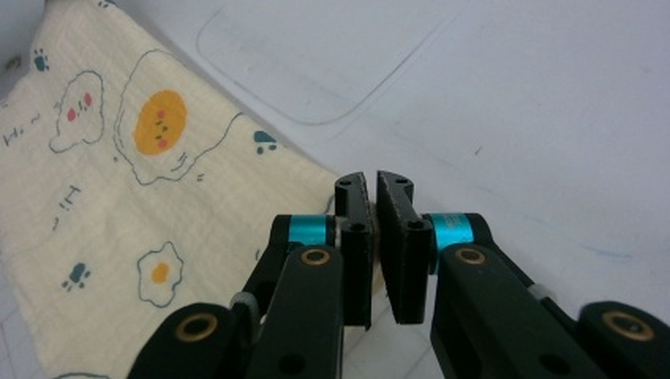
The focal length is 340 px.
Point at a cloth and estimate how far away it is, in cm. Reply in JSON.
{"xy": [149, 182], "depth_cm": 18.5}
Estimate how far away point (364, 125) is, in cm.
16.4
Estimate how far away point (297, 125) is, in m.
0.176
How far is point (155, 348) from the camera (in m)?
0.051
